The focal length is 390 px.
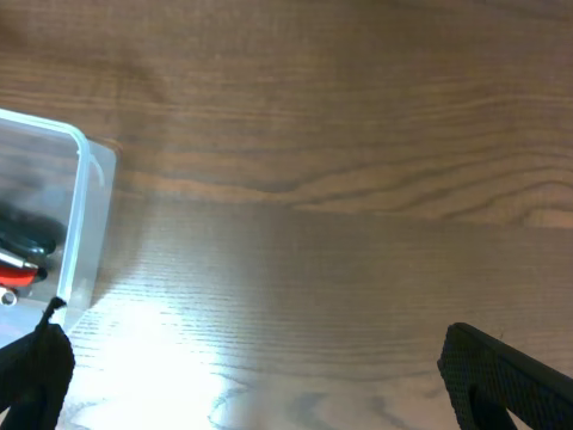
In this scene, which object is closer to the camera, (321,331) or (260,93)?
(260,93)

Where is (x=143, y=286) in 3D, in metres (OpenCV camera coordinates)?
(-0.138, 0.068, 0.363)

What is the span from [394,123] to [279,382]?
0.27 metres

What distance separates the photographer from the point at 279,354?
38.2cm

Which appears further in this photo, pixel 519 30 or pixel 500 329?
pixel 500 329

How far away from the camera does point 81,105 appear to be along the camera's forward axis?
0.34 meters

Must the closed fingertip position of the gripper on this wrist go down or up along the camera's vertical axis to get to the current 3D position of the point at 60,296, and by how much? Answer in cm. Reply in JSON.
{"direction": "down", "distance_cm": 2.5}

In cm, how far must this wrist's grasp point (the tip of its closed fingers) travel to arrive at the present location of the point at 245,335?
29.6

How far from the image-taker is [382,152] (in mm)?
372

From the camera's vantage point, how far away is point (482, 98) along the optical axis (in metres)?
0.38

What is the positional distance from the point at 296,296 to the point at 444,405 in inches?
7.41

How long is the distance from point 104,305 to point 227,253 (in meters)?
0.13

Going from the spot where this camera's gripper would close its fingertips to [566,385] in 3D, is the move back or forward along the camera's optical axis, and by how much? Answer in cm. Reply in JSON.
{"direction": "back", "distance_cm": 2.3}

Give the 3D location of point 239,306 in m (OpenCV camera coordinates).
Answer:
(-0.046, 0.088, 0.373)

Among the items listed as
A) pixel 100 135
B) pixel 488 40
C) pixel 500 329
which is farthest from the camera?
pixel 500 329

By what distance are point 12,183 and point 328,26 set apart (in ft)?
1.08

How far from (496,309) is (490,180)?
5.00 inches

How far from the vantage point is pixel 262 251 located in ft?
1.22

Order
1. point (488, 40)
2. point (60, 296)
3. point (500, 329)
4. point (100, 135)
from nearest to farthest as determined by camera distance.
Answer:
1. point (60, 296)
2. point (100, 135)
3. point (488, 40)
4. point (500, 329)

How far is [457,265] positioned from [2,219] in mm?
433

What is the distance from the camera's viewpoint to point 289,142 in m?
0.36

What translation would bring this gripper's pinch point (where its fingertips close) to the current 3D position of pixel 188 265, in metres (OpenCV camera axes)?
(-0.086, 0.014, 0.270)

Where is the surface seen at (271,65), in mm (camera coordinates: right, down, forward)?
(-14, -137, 354)

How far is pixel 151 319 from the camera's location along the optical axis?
36.6 cm

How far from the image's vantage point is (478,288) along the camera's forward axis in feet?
1.29

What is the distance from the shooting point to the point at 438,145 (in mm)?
376

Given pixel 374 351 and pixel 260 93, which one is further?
pixel 374 351
